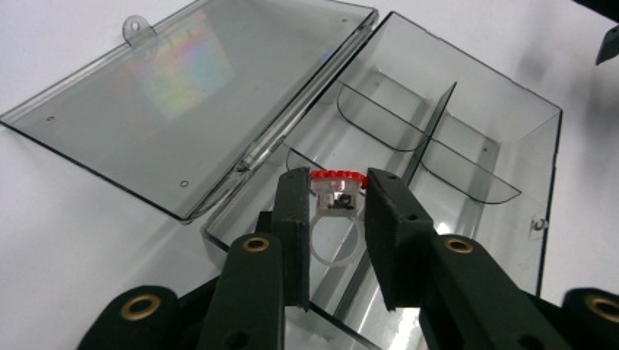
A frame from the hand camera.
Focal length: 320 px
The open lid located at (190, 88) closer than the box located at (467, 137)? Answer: yep
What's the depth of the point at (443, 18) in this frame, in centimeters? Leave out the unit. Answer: 29.7
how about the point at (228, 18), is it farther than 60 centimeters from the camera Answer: nope
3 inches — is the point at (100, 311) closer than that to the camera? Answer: nope
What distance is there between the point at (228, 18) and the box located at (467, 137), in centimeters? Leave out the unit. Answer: 19.3
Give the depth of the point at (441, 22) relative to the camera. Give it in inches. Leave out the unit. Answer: 11.5
